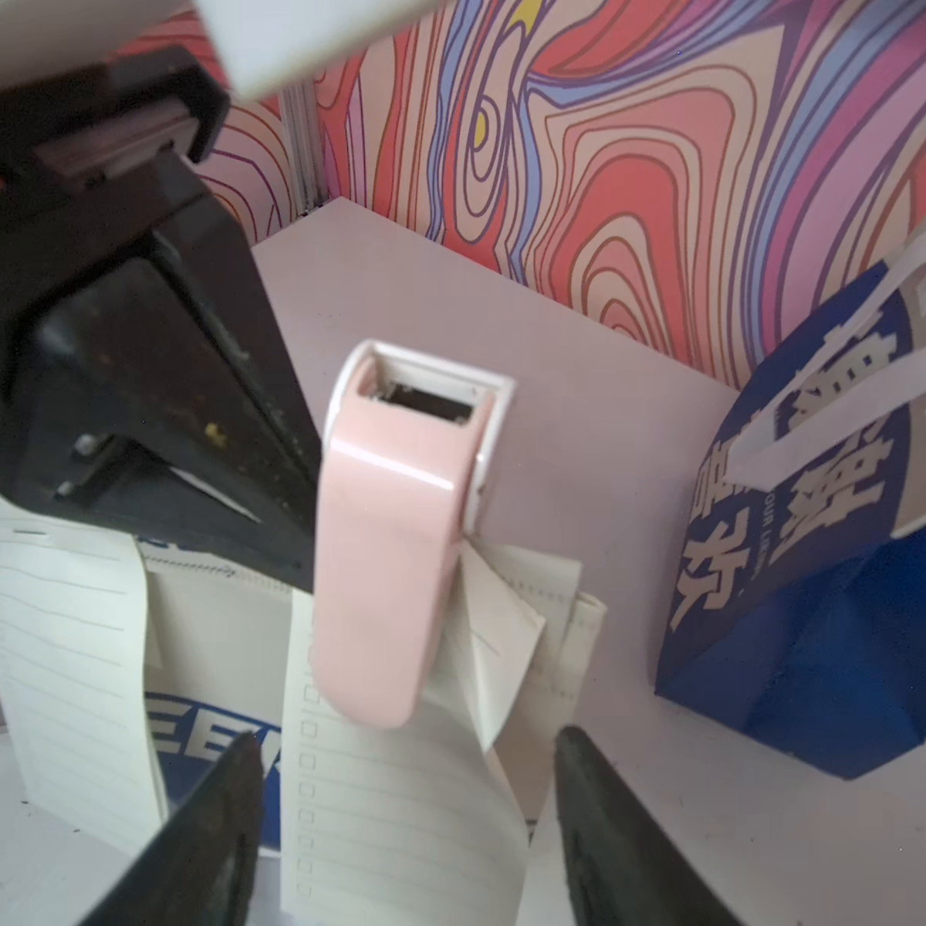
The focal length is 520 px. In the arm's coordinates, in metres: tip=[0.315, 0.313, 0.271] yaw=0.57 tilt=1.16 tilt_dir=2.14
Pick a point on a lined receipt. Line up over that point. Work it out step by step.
Lined receipt: at (55, 576)
Going straight down, the gripper lands at: (414, 806)
Offset right in the picture ≈ -0.113 m
Offset up in the picture ≈ 0.055 m
Picture right, in the arm's axes = (cos(yaw), sin(yaw)) = (cos(0.57), sin(0.57)) = (0.842, 0.540)
Picture up, in the arm's axes = (-sin(yaw), cos(yaw)) = (-0.540, 0.842)
Move = offset right * picture right + offset up * picture up = -0.113 * (0.842, 0.540) + 0.055 * (-0.540, 0.842) = (-0.125, -0.015) m
New position = tip + move = (0.315, 0.313) + (-0.125, -0.015) = (0.190, 0.298) m
Length of the move = sqrt((-0.125)^2 + (-0.015)^2) = 0.126 m
Already lined up (within 0.02 m)? 0.126 >= 0.02, so no
